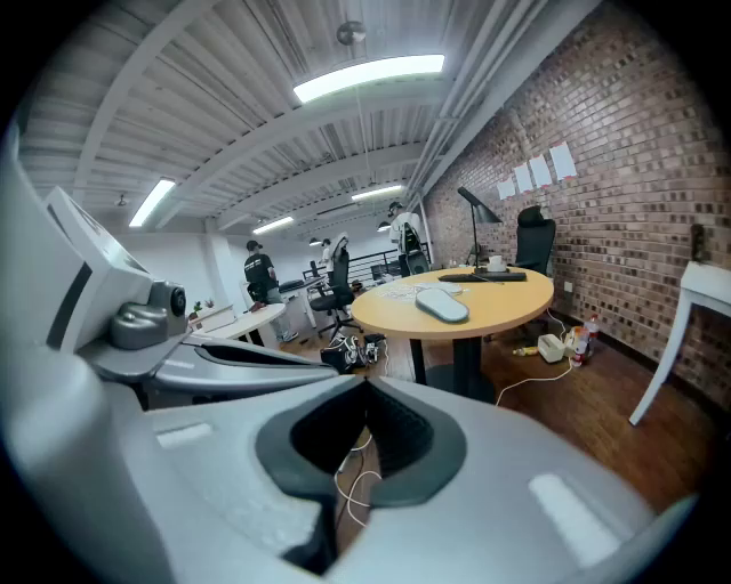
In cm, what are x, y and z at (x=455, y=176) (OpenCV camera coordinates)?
(169.2, -224.5, 275.7)

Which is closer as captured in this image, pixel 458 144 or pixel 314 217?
pixel 458 144

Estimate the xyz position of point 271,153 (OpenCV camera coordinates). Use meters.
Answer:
(-1.578, -2.281, 2.158)

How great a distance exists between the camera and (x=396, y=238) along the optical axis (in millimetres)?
2644

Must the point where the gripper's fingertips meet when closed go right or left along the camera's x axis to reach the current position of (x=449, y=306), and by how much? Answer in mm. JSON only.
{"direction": "right", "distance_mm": 263}

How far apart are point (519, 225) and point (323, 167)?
11.506 feet

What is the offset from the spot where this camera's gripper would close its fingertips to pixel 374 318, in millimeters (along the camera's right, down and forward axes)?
(32, 49, 545)

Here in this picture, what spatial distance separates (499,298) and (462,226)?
3.279 m

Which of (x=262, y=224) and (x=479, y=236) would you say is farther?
(x=262, y=224)

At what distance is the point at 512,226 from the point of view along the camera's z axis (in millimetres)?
1753

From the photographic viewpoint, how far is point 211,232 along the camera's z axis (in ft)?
10.932

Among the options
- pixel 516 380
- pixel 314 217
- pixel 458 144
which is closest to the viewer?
pixel 516 380

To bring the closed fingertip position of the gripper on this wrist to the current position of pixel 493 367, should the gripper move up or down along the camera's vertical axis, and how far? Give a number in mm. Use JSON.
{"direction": "down", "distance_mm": 545}

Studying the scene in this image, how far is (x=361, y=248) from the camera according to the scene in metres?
5.434

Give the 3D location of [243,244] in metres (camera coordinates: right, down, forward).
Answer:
(-3.793, -1.461, 4.543)

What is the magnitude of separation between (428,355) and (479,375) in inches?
20.73

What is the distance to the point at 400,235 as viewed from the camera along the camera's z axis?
8.282ft

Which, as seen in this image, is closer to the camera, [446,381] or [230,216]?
[446,381]

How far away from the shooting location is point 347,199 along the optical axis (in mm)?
4815

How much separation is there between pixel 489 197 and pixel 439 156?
66.82 inches

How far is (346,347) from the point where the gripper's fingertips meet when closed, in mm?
1534

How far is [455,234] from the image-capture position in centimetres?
355.1

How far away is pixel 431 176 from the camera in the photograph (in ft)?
12.672

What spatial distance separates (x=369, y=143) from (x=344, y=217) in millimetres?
2690

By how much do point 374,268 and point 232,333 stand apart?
467.9 centimetres

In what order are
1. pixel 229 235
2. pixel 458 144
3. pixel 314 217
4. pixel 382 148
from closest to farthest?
pixel 458 144
pixel 382 148
pixel 229 235
pixel 314 217

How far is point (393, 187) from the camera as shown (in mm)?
3707
